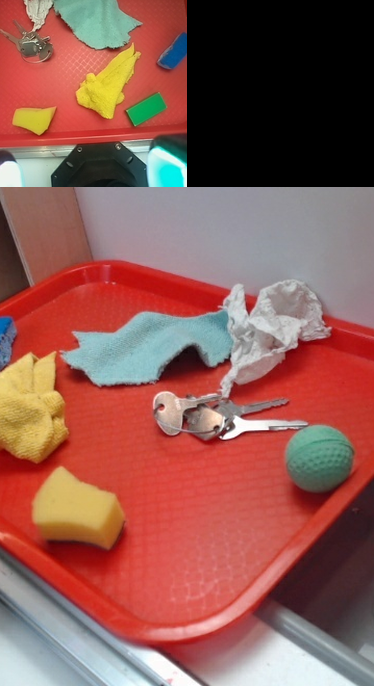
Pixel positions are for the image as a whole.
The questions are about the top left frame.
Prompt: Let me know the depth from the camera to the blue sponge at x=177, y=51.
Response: ~27.2 cm

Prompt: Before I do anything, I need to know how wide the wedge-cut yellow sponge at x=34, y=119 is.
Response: ~4.0 cm

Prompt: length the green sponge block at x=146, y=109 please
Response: ~6.2 cm

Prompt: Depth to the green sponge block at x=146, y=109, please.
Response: ~27.2 cm

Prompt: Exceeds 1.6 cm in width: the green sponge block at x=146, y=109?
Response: Yes

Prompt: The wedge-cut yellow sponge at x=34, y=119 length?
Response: ~6.3 cm

